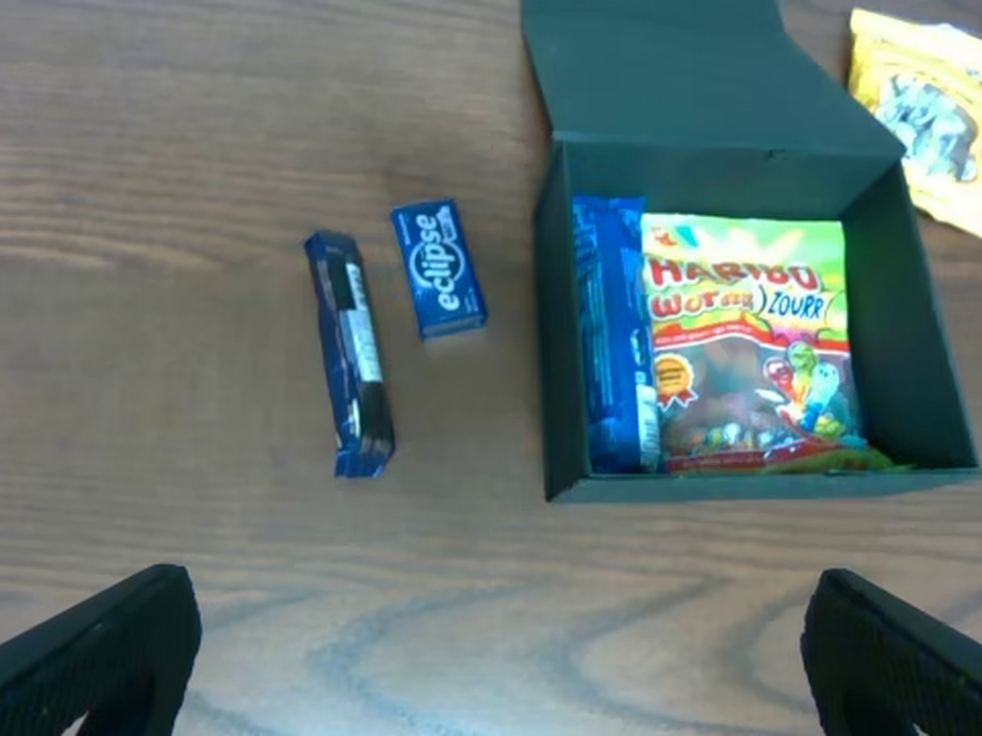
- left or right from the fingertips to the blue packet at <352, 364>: Left.
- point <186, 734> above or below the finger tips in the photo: Below.
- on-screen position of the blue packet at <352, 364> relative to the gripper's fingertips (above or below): Above.
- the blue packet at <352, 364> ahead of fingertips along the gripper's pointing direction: 9.6 inches.
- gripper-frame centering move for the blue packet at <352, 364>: Left by 2.9 inches / down by 3.1 inches.
